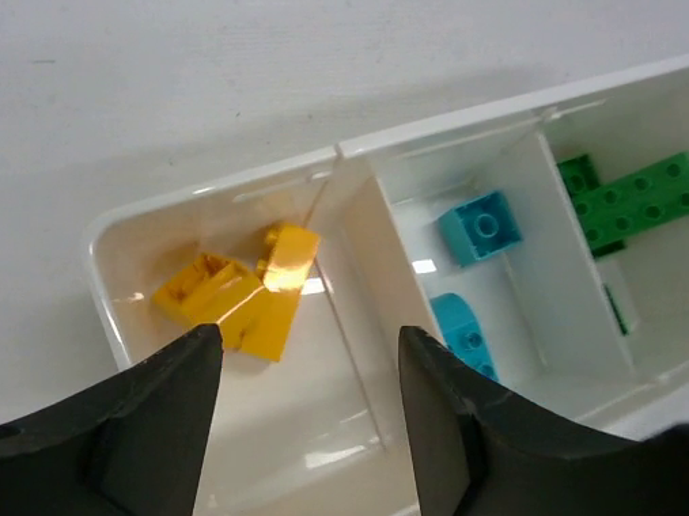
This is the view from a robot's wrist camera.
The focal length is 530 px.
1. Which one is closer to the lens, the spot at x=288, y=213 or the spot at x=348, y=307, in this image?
spot at x=288, y=213
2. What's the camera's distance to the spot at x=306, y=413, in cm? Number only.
26.8
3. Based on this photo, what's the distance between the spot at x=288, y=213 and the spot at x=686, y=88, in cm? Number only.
20.9
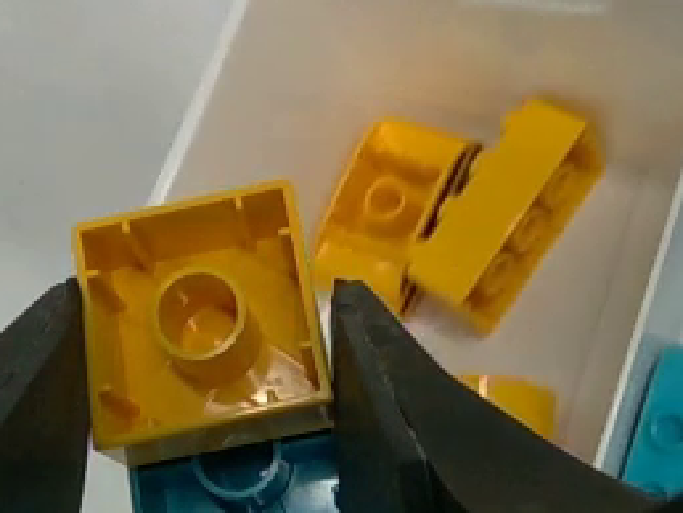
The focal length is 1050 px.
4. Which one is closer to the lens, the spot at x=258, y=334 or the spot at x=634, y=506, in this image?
spot at x=634, y=506
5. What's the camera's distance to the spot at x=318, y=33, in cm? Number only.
30.1
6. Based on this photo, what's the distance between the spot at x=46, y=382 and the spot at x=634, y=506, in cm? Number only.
6.2
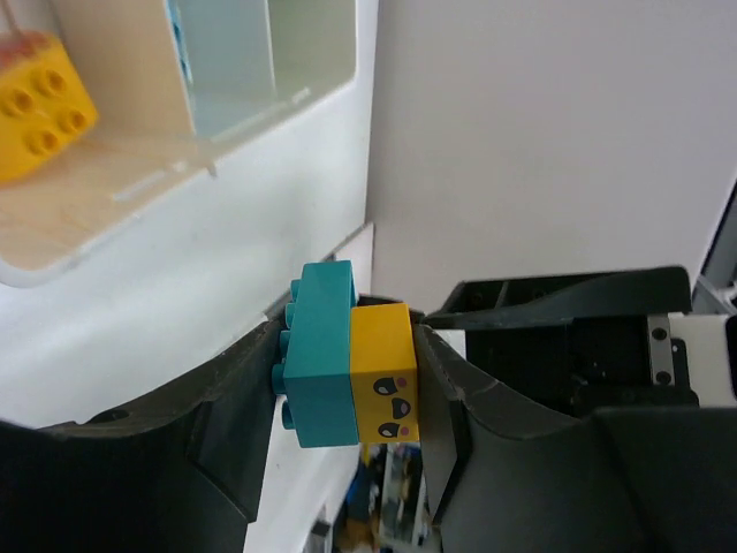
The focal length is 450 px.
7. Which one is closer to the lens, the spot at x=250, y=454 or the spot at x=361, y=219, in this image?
spot at x=250, y=454
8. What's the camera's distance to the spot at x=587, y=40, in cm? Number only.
62.1
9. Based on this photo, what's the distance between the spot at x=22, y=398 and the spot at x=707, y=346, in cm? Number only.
33.9
